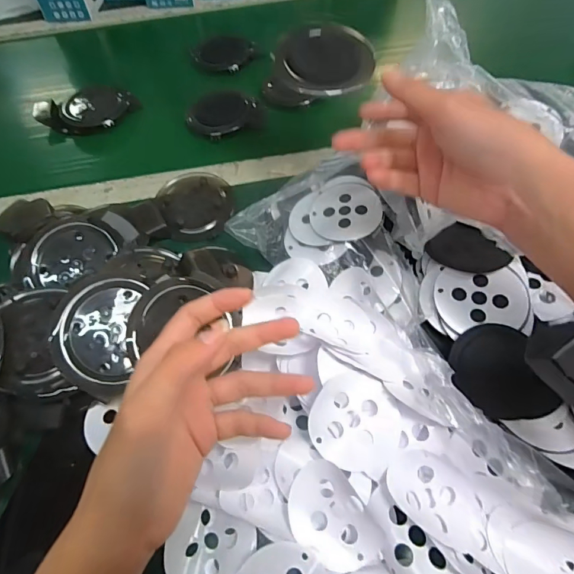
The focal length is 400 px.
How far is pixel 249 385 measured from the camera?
0.242 metres

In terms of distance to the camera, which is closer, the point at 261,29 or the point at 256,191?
the point at 256,191

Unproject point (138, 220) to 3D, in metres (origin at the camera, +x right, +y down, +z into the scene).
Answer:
(-0.149, -0.068, 0.381)

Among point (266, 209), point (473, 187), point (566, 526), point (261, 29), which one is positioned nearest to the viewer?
point (473, 187)

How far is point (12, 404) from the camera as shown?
0.916 feet

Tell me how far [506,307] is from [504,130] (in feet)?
0.450

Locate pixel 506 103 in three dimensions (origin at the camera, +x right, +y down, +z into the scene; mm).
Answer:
(220, -186, 401)

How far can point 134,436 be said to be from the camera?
171mm

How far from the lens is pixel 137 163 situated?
2.820 ft

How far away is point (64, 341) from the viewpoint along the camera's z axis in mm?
280

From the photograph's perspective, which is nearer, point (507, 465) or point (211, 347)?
point (211, 347)

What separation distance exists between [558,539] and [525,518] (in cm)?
2.0

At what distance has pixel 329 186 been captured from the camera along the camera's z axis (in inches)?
14.31

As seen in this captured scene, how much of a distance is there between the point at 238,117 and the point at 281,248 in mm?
227

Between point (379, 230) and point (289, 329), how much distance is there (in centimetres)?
13.9

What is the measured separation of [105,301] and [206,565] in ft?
0.617

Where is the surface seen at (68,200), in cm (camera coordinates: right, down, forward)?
(-24.7, -9.8, 42.2)

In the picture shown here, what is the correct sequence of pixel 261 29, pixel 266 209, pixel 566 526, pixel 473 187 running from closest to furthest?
pixel 473 187 → pixel 566 526 → pixel 266 209 → pixel 261 29

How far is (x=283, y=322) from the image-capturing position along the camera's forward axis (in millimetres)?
249

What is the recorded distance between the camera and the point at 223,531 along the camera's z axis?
0.907 ft

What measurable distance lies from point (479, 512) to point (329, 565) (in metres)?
0.103

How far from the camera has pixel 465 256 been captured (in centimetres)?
32.2

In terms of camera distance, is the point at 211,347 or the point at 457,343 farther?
the point at 457,343
